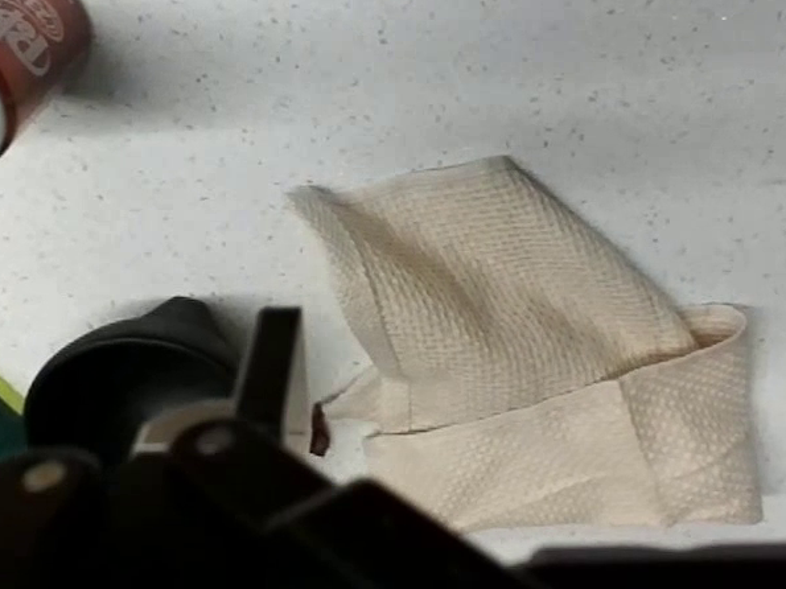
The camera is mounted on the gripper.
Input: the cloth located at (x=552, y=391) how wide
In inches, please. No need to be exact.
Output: ~7in.
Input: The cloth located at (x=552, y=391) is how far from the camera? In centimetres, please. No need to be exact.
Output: ~49cm.
